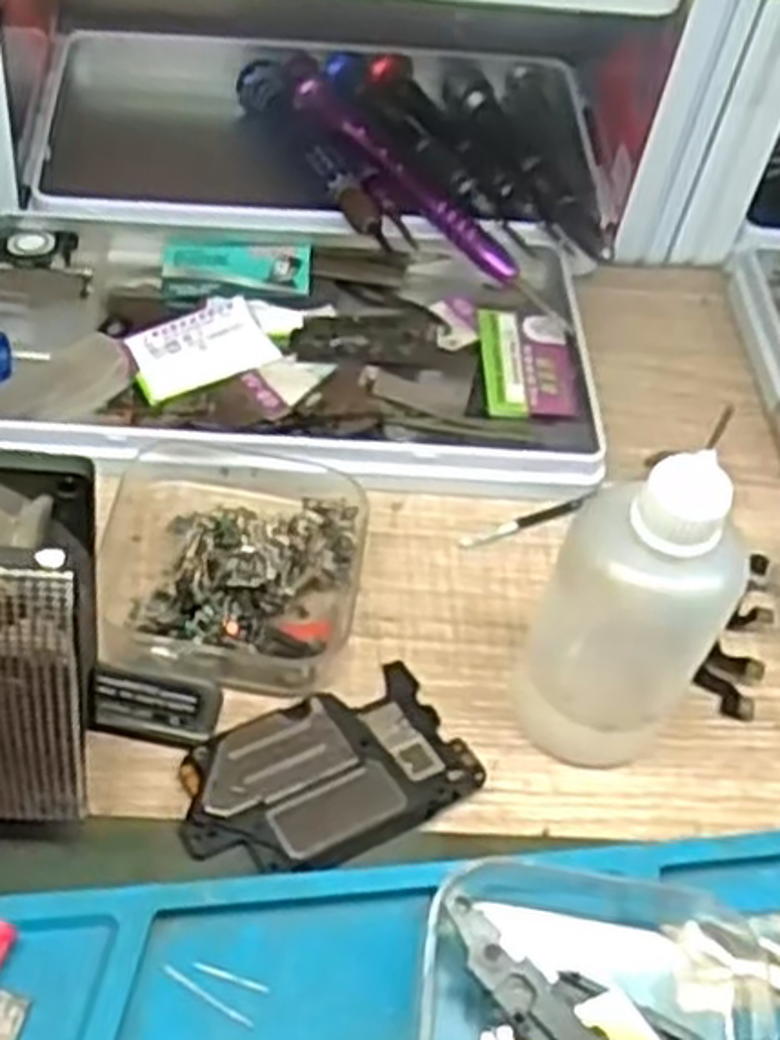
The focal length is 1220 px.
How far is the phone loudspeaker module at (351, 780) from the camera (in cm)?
26.5
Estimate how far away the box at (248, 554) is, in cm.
29.4
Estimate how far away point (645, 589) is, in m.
0.236
